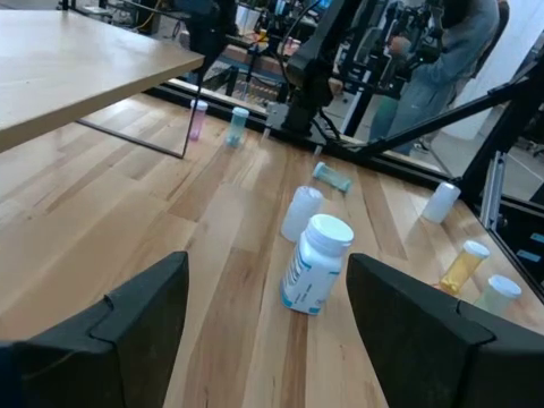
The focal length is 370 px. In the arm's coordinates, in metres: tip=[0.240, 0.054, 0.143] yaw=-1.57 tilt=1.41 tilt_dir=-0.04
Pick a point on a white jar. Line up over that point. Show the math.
White jar: pixel (313, 263)
Spot straight below the gripper: below the picture
Gap right in the picture ≈ 0.079 m
Gap up in the picture ≈ 0.159 m
Picture right, in the arm's axes = (cos(yaw), sin(yaw)) = (cos(-1.57), sin(-1.57)) = (0.001, -1.000)
Picture up, in the arm's axes = (-sin(yaw), cos(yaw)) = (1.000, 0.001)
Move = gap right × picture right + gap up × picture up = 0.079 × (0.001, -1.000) + 0.159 × (1.000, 0.001) = (0.159, -0.079) m
Goal = tip + move = (0.240, 0.054) + (0.159, -0.079) = (0.399, -0.025) m
Length of the move = √(0.159² + (-0.079)²) = 0.178 m
Lined up before the move (within 0.02 m)? 0.178 ≥ 0.02, so no
